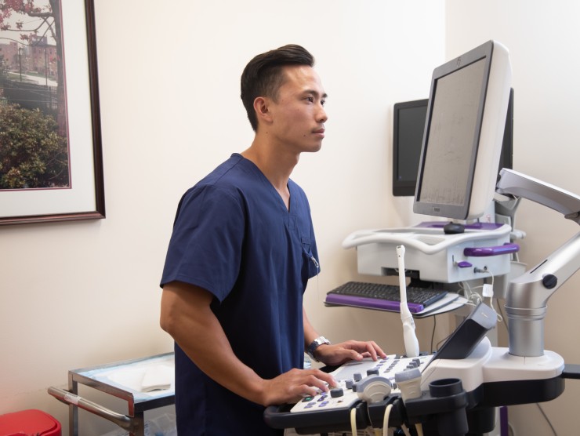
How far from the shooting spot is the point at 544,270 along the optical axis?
1.08 metres

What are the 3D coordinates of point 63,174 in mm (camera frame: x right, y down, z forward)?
(-695, -133, 1946)

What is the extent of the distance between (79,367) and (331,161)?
4.29ft

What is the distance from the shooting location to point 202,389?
1.31 metres

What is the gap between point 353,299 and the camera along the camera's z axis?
2.27m

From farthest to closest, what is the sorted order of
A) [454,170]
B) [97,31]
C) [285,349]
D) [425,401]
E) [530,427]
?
[530,427] → [97,31] → [285,349] → [454,170] → [425,401]

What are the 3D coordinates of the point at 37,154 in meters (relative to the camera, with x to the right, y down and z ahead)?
(-0.75, -0.19, 1.89)

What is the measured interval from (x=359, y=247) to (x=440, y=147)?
126 cm

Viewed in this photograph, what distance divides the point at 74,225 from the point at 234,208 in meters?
0.90

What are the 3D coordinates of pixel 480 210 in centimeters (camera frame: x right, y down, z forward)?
(31, -1, 102)

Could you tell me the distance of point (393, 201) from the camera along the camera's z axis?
2.95 meters

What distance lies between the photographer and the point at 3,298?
184 cm

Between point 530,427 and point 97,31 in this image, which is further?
point 530,427

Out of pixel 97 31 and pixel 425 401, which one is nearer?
pixel 425 401

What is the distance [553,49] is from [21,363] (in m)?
2.26

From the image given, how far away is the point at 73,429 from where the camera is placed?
1.88 m

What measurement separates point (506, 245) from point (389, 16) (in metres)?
1.20

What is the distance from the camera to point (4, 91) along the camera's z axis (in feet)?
5.98

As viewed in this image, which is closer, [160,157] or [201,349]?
[201,349]

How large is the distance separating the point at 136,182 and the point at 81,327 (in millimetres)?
499

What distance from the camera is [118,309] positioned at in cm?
209

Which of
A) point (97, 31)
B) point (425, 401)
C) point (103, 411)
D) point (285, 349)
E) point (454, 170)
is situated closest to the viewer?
point (425, 401)

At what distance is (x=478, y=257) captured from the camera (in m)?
2.27
